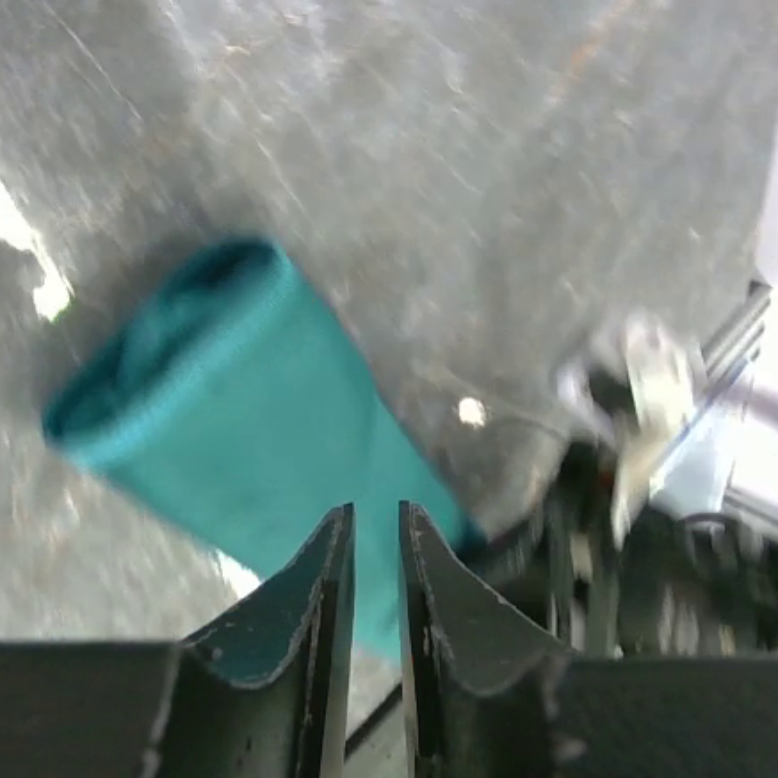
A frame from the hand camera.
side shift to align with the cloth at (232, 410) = 1.7 inches left.
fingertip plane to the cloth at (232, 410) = 2.2 inches.
